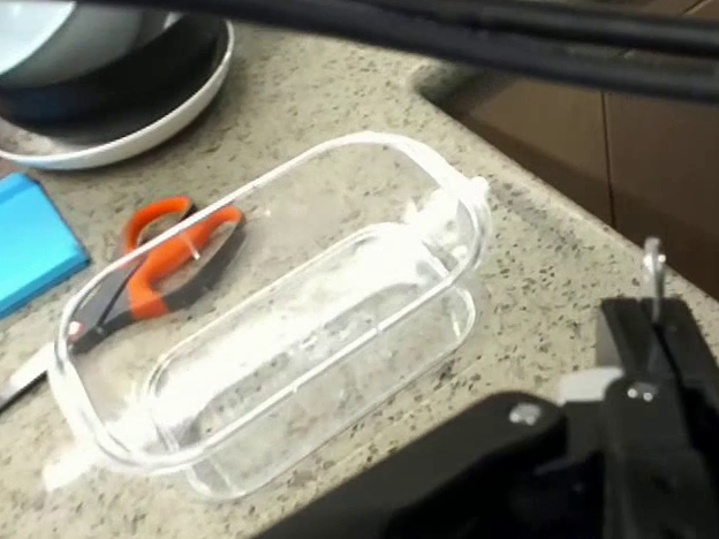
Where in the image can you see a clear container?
(274, 313)

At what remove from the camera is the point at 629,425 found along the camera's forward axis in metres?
0.113

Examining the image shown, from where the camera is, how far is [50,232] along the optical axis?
54.3cm

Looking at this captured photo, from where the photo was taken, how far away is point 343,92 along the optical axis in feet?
1.872

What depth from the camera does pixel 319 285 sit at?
1.507 feet

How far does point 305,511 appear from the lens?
0.335ft

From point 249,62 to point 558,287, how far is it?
1.029 feet

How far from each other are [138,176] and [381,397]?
0.831ft

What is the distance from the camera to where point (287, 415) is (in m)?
0.407

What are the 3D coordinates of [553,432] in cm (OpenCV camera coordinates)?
(2.8, 2.3, 11.7)

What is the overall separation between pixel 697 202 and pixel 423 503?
890 millimetres

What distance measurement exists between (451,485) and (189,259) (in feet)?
1.279

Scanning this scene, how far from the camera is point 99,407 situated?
0.440 meters

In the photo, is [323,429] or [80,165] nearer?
[323,429]

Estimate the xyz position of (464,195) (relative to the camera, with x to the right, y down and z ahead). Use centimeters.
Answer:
(4.9, -3.5, 39.1)

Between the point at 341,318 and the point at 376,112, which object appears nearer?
the point at 341,318

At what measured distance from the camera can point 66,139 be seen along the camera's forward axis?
0.566 meters

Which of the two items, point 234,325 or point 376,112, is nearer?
point 234,325
